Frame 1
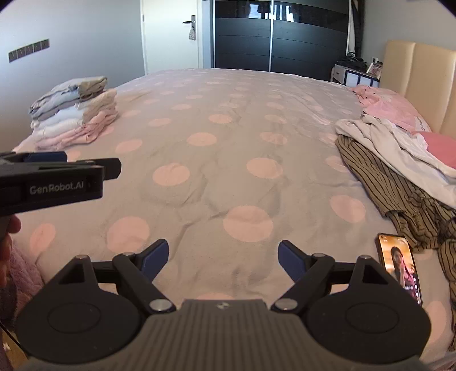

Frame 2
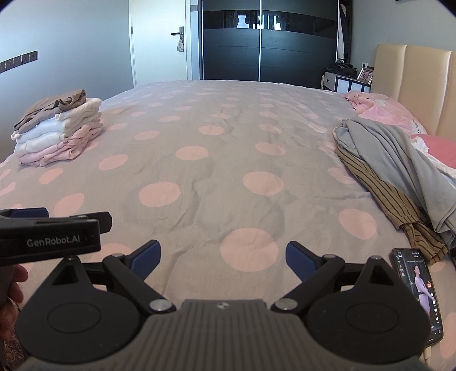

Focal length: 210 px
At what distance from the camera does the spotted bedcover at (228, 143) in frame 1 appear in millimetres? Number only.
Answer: 490
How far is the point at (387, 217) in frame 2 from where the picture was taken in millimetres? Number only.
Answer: 297
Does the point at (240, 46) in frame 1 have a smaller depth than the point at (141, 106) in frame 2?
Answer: No.
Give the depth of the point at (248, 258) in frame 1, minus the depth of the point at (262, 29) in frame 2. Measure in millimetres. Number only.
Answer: -1604
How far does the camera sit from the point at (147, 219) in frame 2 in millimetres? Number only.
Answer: 297
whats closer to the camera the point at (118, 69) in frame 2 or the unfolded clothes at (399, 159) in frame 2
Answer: unfolded clothes at (399, 159) in frame 2
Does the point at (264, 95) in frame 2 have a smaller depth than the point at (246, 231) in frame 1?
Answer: No.
